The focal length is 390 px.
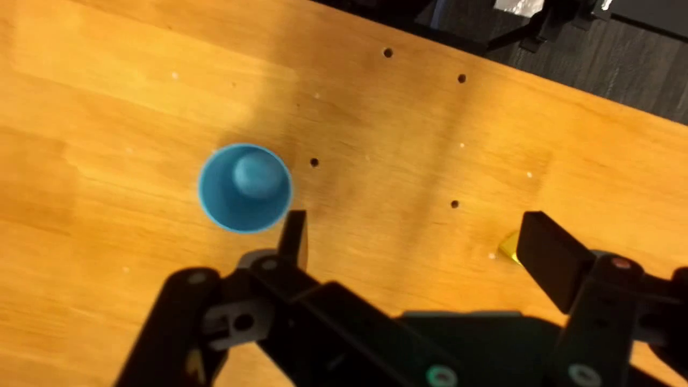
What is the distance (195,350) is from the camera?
0.276ft

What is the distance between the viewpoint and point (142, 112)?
0.41 meters

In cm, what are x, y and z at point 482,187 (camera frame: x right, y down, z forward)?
(14.9, -0.8, 43.2)

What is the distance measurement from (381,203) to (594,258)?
12.22 inches

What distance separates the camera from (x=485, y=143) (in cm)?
42.5

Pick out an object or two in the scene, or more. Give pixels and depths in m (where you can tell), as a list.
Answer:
- block [510,246]
- cup [245,188]: 0.424 m

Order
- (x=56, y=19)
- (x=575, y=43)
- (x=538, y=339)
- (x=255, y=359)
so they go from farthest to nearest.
(x=575, y=43)
(x=255, y=359)
(x=56, y=19)
(x=538, y=339)

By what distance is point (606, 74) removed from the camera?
1.17 m

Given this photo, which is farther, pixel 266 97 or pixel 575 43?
pixel 575 43

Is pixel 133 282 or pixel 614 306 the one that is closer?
pixel 614 306

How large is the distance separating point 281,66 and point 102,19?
0.587 ft

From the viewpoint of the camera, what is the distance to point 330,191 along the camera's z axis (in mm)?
427

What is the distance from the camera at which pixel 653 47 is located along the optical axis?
1.16m

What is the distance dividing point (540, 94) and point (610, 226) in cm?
17.1

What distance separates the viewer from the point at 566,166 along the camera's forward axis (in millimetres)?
431

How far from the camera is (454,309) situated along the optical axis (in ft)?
1.50

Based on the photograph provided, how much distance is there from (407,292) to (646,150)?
305mm

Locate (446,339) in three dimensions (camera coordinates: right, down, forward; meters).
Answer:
(0.022, 0.032, 0.086)
